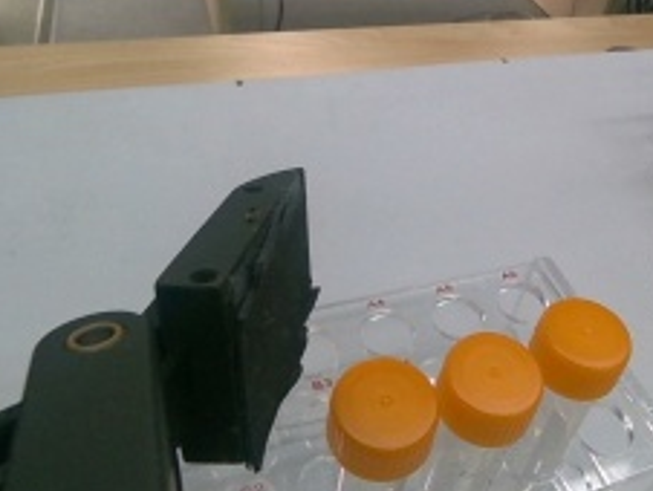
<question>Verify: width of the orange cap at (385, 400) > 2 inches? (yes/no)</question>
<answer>No.</answer>
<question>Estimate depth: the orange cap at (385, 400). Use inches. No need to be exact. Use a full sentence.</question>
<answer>In this image, the depth of the orange cap at (385, 400) is roughly 5 inches.</answer>
